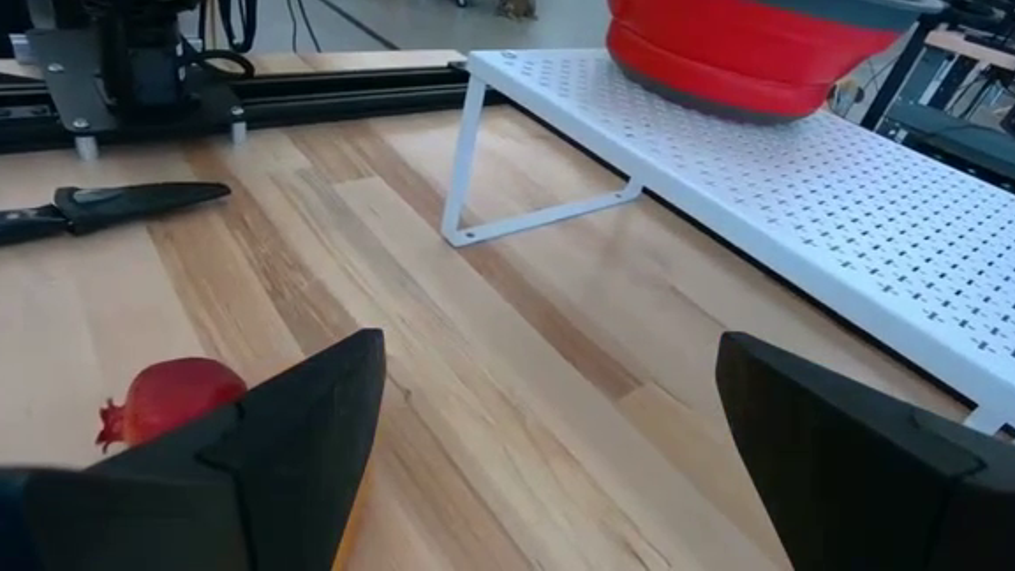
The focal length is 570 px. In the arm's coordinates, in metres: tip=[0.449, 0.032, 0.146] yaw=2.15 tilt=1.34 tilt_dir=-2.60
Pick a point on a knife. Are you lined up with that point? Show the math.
Knife: at (76, 210)
Where the gripper would land if it went straight down: below the image
Offset right in the image ~ -0.246 m
Offset up in the image ~ 0.216 m
Image right, in the arm's axes = (cos(yaw), sin(yaw)) = (cos(2.15), sin(2.15)) = (-0.547, 0.837)
Image up, in the arm's axes = (-sin(yaw), cos(yaw)) = (-0.837, -0.547)
Move = offset right * image right + offset up * image up = -0.246 * (-0.547, 0.837) + 0.216 * (-0.837, -0.547) = (-0.046, -0.324) m
New position = tip + move = (0.449, 0.032) + (-0.046, -0.324) = (0.403, -0.292) m
Distance to move = sqrt((-0.046)**2 + (-0.324)**2) = 0.327 m
Lined up (within 0.02 m)? 0.327 >= 0.02, so no
